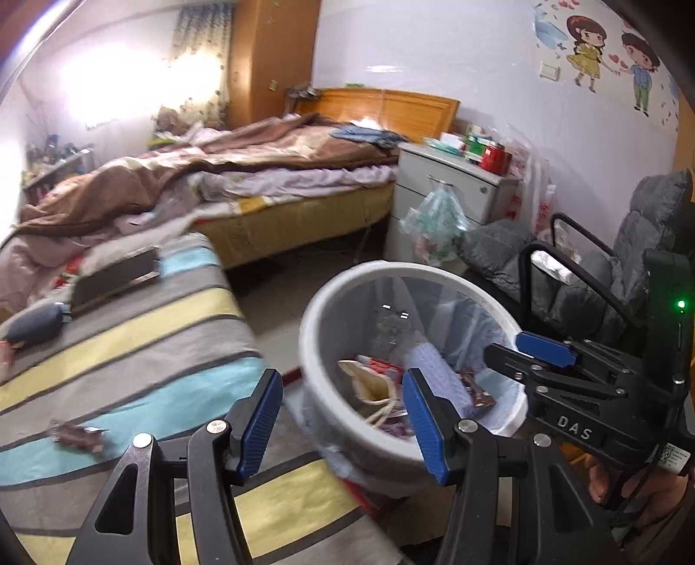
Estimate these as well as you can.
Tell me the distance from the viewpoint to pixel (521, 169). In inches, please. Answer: ~29.2 in.
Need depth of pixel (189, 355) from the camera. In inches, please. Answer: ~7.8 in.
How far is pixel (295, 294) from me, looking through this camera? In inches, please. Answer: ~40.3 in.
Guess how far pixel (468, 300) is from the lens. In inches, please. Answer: ~12.3 in.
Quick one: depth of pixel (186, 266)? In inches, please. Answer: ~11.4 in.
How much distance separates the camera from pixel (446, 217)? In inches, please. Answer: ~30.5 in.
